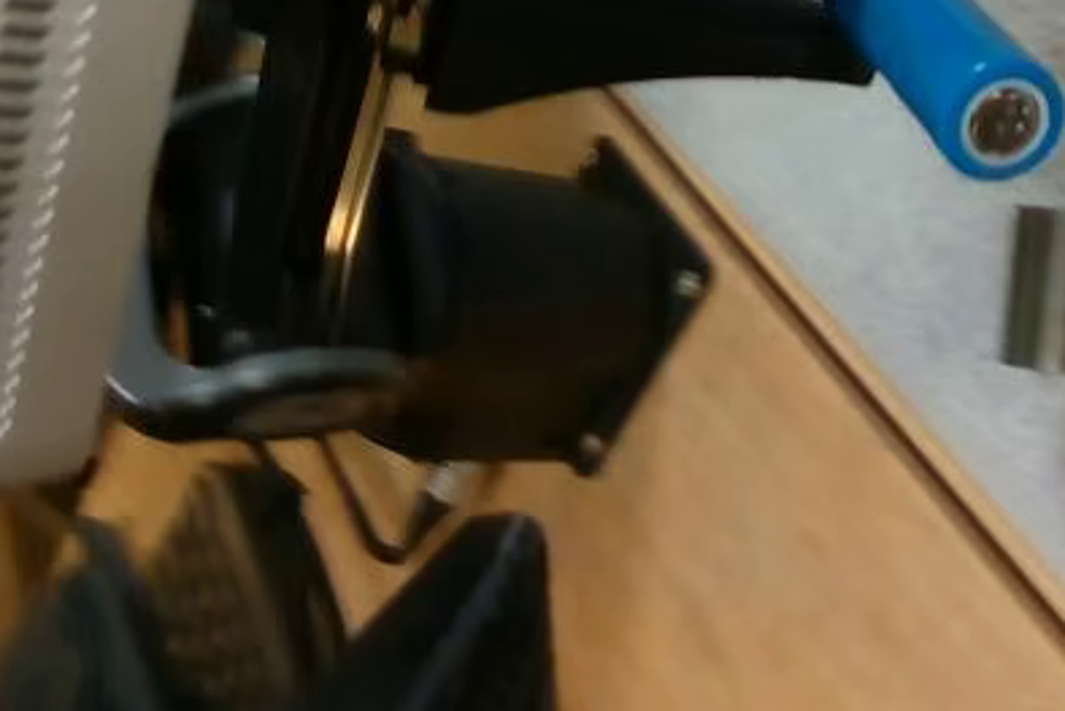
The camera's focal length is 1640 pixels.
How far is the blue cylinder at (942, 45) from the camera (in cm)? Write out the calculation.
Real size ≈ 1.7 cm
Edge pixels: (898, 90), (981, 8)
Size in pixels = sqrt((981 - 898)^2 + (90 - 8)^2) = 117 px
Distance from the camera = focal length * real size / size in pixels = 1640 * 1.7 / 117 = 23.8 cm
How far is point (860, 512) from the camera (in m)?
0.481
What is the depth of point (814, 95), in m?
0.515
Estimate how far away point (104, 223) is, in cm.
19.1
